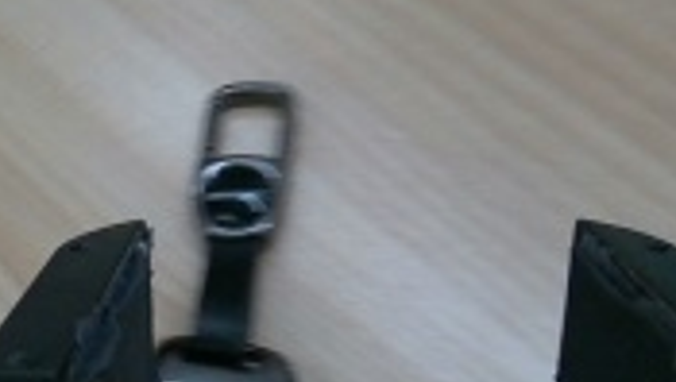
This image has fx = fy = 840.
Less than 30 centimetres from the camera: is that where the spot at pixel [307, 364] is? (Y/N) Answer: Y.
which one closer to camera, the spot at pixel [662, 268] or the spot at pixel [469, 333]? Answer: spot at pixel [662, 268]
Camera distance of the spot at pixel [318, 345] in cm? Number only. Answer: 17.8
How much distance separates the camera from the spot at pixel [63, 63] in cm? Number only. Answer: 21.5
